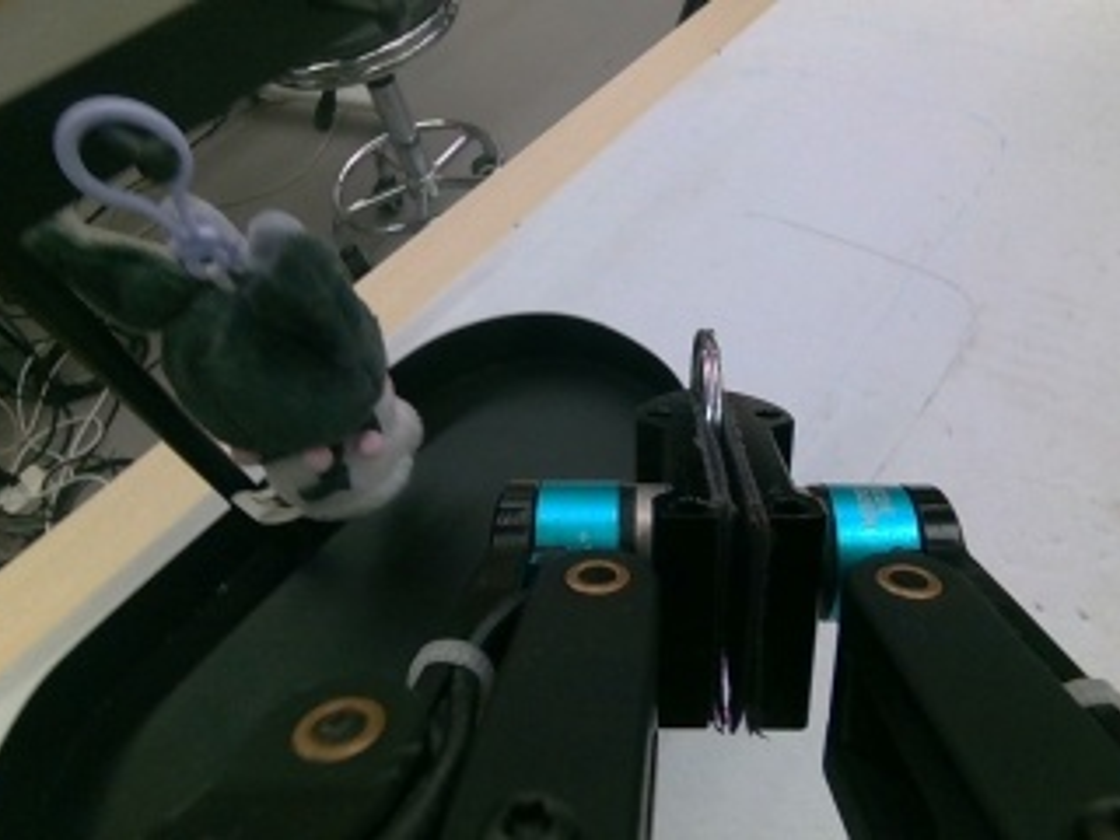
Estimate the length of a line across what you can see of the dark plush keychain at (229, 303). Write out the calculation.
Actual span ≈ 14.4 cm
Opposite edges: (60, 119), (399, 488)
Span in the image = sqrt((399 - 60)^2 + (488 - 119)^2) = 501 px
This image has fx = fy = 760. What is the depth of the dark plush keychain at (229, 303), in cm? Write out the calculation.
Distance from the camera = focal length * actual span / span in the image = 760 * 14.4 / 501 = 21.8 cm
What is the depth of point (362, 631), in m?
0.293
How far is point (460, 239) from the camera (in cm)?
45.2
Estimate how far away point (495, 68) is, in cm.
188.2
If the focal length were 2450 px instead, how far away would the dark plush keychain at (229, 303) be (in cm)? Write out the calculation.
Distance from the camera = focal length * actual span / span in the image = 2450 * 14.4 / 501 = 70.4 cm
